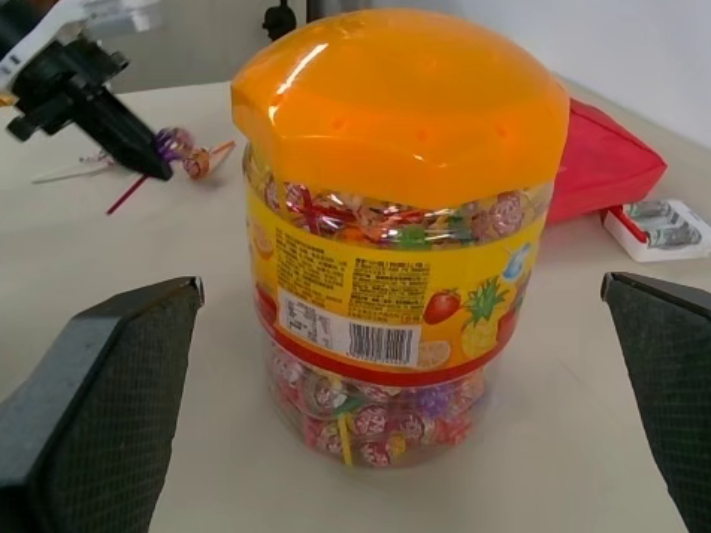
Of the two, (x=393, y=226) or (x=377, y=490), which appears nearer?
(x=393, y=226)

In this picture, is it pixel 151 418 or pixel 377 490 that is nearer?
pixel 151 418

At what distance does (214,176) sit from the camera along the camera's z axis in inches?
22.03

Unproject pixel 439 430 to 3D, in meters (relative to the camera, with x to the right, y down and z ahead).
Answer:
(0.045, 0.088, 0.316)

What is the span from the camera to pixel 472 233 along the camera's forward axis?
228 mm

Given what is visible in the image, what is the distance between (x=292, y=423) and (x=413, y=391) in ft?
0.28

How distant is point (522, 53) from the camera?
24.8cm

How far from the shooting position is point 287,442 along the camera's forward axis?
1.103 ft

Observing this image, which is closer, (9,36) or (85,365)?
(85,365)

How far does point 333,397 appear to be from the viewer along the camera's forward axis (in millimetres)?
300

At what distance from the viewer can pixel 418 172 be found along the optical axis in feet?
0.68

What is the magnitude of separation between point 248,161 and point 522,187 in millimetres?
118

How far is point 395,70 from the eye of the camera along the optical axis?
0.713 ft

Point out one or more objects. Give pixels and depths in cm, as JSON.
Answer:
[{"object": "orange lollipop", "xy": [199, 159], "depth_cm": 55.6}]

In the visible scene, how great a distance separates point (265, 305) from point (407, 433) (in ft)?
0.33

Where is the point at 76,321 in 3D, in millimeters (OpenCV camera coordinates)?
(-35, 7, 76)

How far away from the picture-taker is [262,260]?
272 millimetres

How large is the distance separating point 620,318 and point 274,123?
0.16 metres
